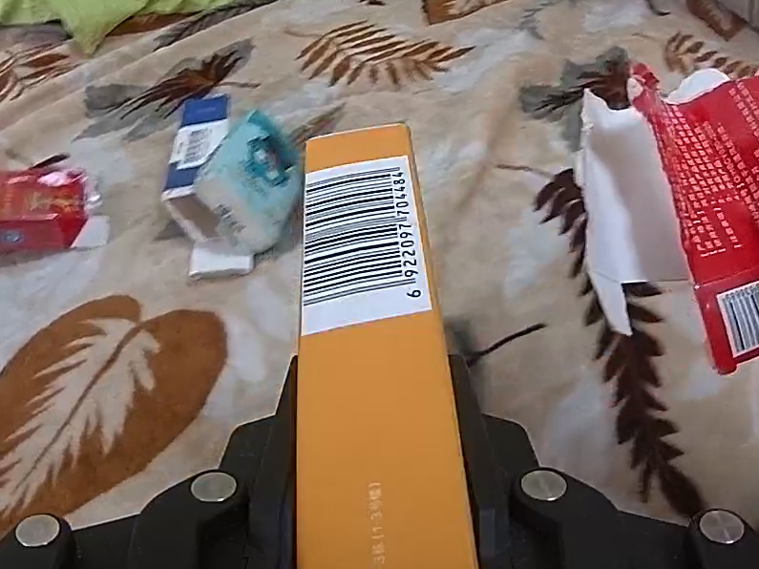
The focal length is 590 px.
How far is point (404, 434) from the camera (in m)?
0.080
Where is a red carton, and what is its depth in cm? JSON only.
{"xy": [731, 198], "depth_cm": 14.4}
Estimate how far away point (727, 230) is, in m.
0.141
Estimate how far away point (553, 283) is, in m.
0.284
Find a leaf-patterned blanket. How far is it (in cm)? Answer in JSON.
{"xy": [77, 369], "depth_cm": 24.5}
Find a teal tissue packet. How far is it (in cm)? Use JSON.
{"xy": [249, 179], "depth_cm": 30.2}
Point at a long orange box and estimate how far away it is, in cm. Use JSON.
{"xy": [368, 350], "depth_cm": 9.0}
